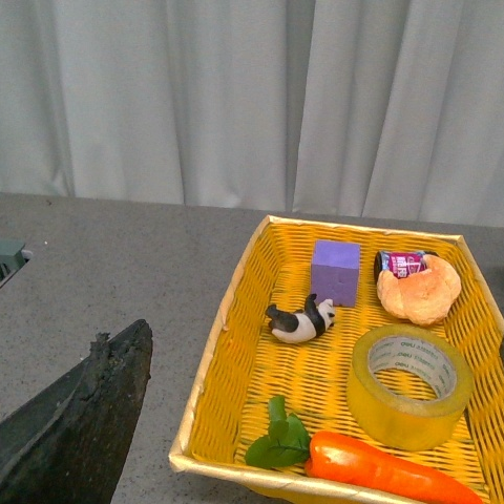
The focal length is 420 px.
Query: With the least rotation, the arm should get the tape off the edge of the image. Should the camera yaw right or left?
Result: left
Query: Which way should the tape slide to reach the nearer side edge of the photo, right or left?
Result: right
